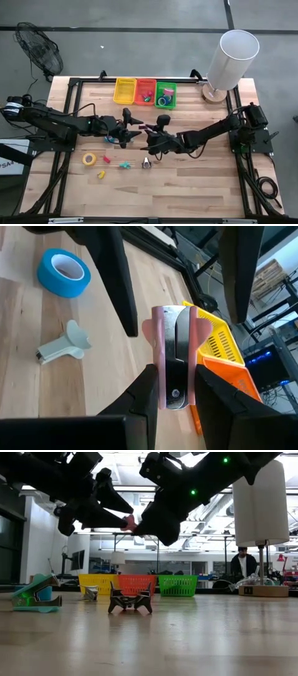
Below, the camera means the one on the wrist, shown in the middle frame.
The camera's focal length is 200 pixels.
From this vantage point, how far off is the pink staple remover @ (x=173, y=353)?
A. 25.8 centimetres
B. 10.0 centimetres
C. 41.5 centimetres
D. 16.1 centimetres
B

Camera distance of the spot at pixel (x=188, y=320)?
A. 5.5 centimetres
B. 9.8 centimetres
B

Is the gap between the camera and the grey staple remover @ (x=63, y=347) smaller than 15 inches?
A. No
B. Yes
B

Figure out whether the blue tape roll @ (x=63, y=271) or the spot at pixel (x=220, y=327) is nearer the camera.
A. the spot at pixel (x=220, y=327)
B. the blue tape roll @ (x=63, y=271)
B

